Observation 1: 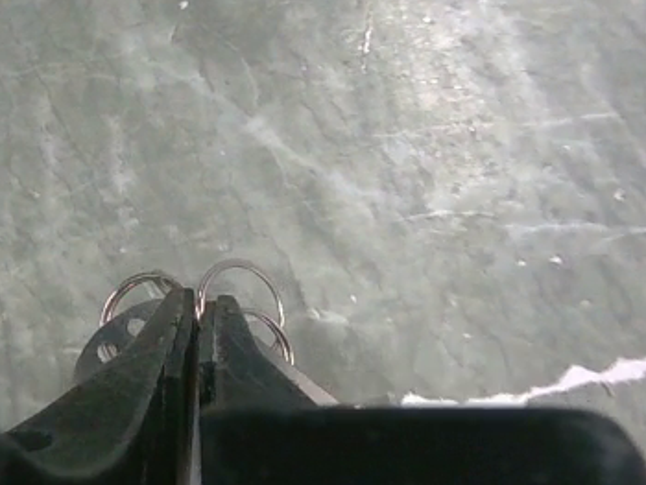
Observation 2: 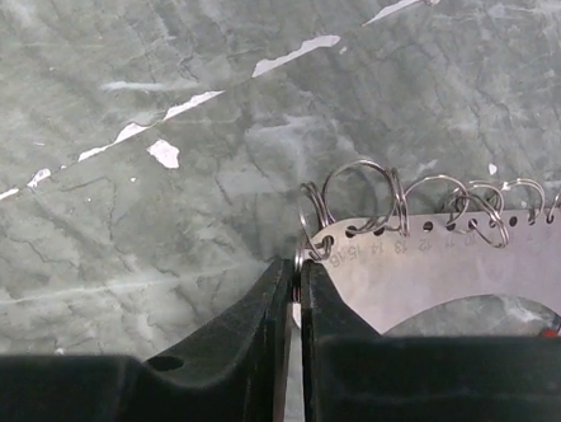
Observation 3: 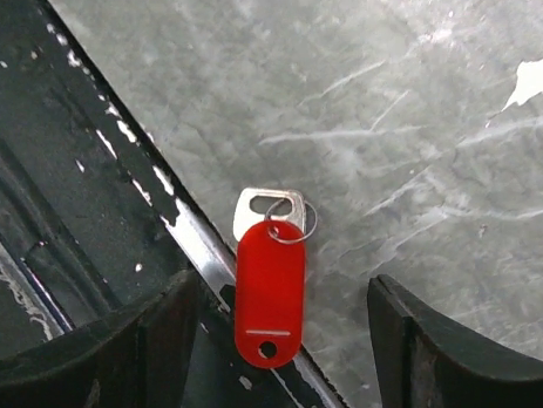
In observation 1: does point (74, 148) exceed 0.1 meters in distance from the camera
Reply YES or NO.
YES

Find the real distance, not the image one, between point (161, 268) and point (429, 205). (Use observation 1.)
0.073 meters

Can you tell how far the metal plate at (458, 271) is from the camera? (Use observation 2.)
0.182 meters

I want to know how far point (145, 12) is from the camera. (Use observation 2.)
0.131 meters

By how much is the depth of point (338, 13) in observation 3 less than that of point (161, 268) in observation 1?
0.030 meters

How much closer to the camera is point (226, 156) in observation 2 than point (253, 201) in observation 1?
0.046 meters

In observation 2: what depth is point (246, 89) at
0.144 meters

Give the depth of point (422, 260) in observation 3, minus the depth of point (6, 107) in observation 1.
-0.037 meters

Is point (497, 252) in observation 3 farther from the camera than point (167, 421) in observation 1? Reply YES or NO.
YES

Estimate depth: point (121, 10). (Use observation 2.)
0.129 meters

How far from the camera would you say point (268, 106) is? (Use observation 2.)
0.148 meters

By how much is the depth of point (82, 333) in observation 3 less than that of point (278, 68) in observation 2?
0.051 meters

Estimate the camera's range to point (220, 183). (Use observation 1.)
0.191 meters

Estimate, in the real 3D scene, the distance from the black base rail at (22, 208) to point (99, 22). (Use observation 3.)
0.070 meters

